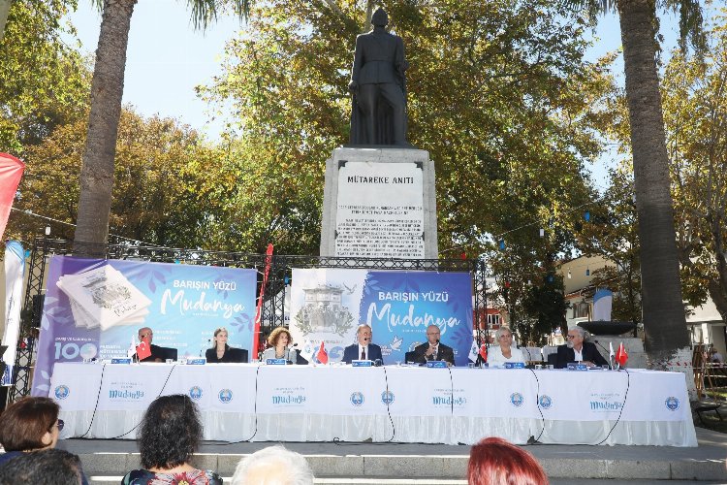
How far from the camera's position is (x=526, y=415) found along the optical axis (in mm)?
7902

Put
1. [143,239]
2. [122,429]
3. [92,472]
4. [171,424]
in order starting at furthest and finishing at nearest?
[143,239]
[122,429]
[92,472]
[171,424]

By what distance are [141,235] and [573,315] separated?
135 feet

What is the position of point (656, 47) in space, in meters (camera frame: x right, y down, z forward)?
(6.98, -4.65, 15.36)

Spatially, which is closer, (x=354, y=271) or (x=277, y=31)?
(x=354, y=271)

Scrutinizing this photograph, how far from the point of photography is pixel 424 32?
2081 centimetres

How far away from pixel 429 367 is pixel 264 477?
246 inches

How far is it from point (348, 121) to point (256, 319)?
10733mm

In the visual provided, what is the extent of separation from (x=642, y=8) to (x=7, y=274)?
12323mm

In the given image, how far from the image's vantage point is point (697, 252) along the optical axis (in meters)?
23.8

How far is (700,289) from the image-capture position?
24891 millimetres

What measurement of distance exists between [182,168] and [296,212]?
659 centimetres

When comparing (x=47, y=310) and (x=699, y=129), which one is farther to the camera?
(x=699, y=129)

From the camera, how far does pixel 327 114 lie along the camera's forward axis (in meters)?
20.5

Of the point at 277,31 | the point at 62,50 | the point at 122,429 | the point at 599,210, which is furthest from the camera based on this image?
the point at 599,210

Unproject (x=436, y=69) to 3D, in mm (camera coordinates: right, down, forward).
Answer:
(2440, -5768, 21500)

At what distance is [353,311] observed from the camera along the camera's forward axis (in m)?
11.1

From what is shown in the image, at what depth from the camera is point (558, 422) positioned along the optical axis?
26.1ft

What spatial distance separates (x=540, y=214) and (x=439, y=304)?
17.5 meters

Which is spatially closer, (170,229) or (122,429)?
(122,429)

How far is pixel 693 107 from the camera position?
63.7 ft

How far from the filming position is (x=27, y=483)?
84.0 inches

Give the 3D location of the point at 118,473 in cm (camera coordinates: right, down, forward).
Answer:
(-247, 233, 650)
